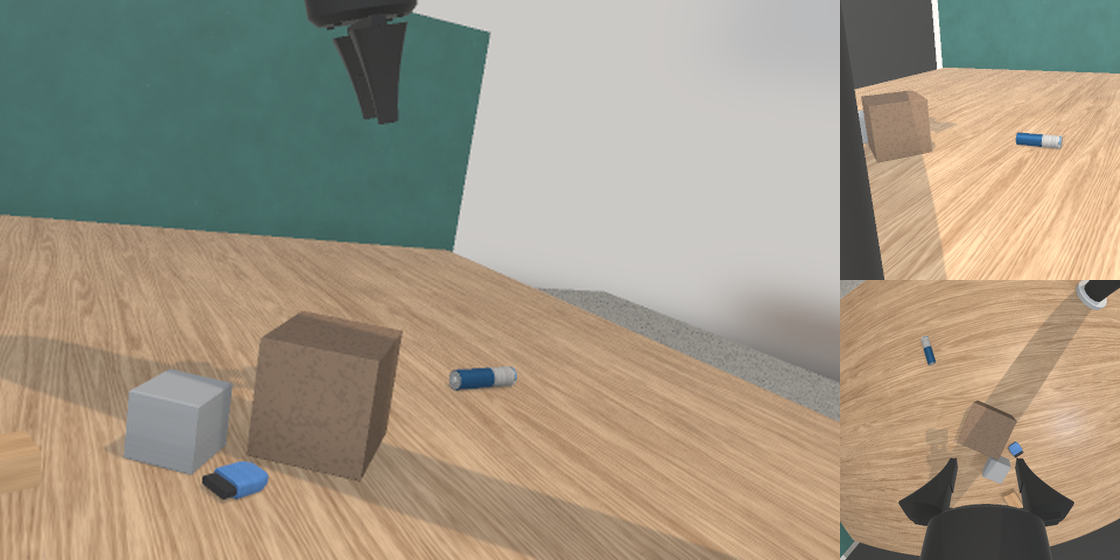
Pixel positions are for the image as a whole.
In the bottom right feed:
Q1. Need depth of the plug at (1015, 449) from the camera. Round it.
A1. 34 cm

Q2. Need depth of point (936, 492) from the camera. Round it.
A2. 9 cm

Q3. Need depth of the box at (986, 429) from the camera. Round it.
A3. 27 cm

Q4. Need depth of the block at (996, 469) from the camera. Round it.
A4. 32 cm

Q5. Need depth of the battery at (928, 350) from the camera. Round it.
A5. 31 cm

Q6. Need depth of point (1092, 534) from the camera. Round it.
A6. 40 cm

